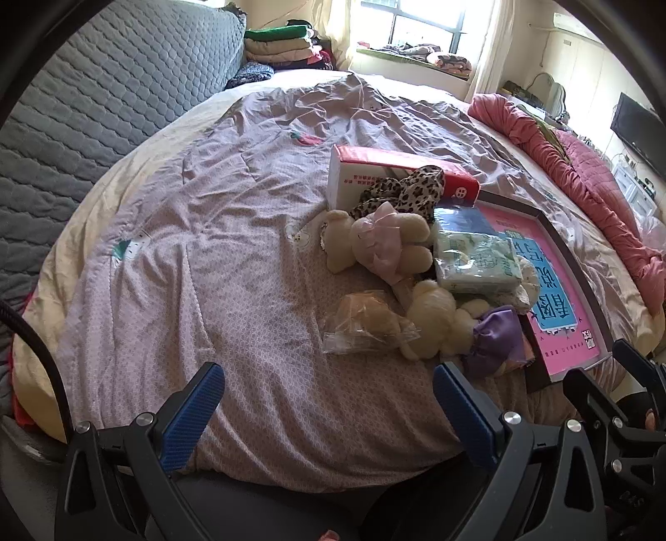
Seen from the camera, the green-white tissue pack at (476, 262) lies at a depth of 186 millimetres.
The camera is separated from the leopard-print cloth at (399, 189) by 231 millimetres.
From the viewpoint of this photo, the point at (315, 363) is 190 millimetres away.
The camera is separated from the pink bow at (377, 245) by 203 millimetres.
